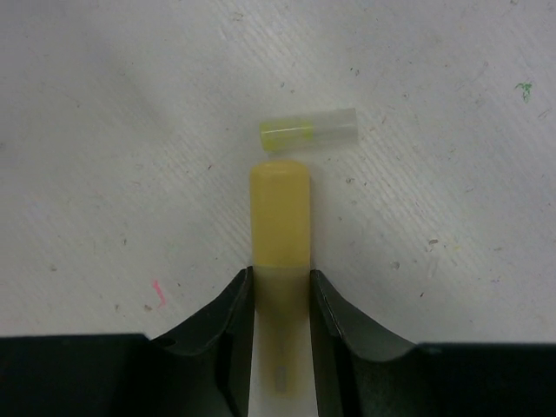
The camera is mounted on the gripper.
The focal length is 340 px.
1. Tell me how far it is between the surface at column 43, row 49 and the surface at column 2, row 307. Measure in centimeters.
~12.6cm.
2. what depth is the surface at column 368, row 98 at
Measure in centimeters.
~14.0cm.
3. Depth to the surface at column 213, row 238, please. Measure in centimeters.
~15.5cm.
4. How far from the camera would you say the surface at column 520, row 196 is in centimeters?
~14.0cm.
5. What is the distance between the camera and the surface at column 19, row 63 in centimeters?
~15.2cm.
